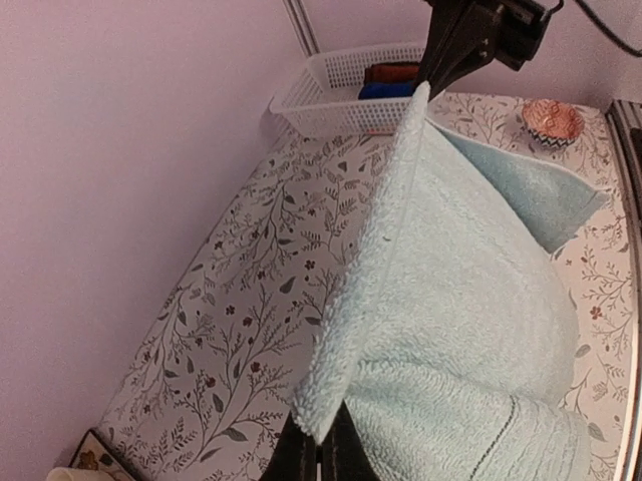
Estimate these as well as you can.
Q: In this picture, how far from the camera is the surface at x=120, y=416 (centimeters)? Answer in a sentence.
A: The surface at x=120, y=416 lies at roughly 44.2 centimeters from the camera.
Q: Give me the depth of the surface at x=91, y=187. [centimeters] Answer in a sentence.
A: The camera sees the surface at x=91, y=187 at a depth of 41.5 centimeters.
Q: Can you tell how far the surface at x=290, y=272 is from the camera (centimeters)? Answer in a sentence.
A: From the viewpoint of this photo, the surface at x=290, y=272 is 51.9 centimeters away.
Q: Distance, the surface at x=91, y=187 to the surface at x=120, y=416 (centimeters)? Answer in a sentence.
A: The segment joining the surface at x=91, y=187 and the surface at x=120, y=416 has a length of 36.5 centimeters.
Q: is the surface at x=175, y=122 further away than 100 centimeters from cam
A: Nope
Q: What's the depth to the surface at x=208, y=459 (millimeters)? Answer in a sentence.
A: The surface at x=208, y=459 has a depth from the camera of 370 millimeters.
